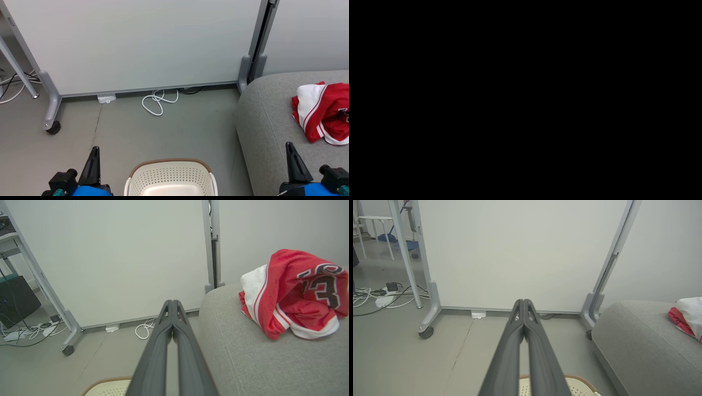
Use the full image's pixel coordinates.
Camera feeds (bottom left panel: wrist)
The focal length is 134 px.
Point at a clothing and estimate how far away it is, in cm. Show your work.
Position in the image: (295, 293)
Edges: (293, 249), (293, 334)
Apparent size = 334 - 249 = 85 px
True size ≈ 15.3 cm
Distance from the camera = focal length · true size / apparent size = 134 · 15.3 / 85 = 24.1 cm
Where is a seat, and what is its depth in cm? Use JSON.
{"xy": [245, 352], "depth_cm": 24.5}
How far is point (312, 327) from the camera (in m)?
0.210
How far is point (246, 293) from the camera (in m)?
0.292
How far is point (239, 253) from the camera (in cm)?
70.4
